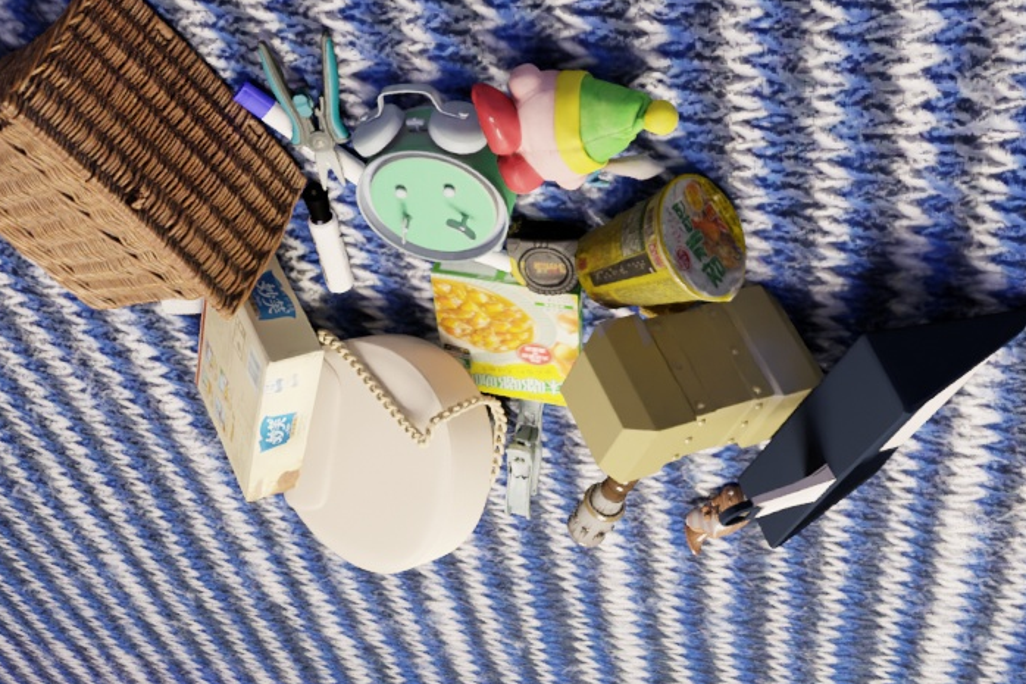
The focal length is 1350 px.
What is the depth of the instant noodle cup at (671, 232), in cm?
105.1
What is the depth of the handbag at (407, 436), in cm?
124.8
